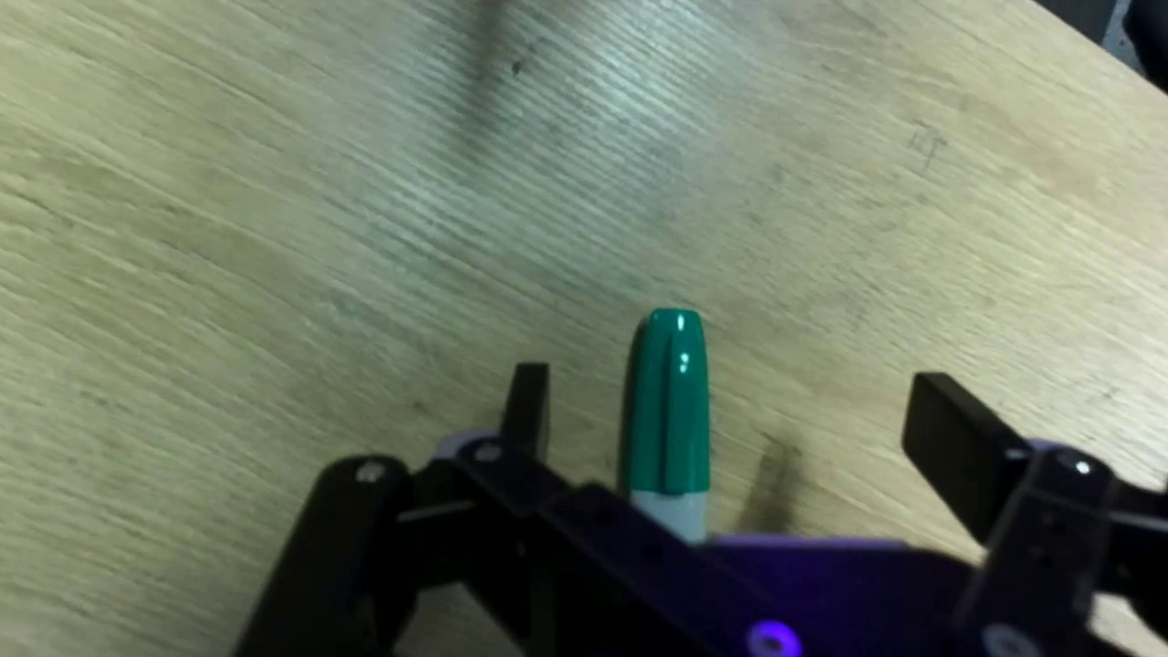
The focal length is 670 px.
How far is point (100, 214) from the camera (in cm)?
17.9
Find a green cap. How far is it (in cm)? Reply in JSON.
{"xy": [667, 380], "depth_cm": 18.8}
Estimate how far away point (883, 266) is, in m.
0.23
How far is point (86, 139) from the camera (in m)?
0.18
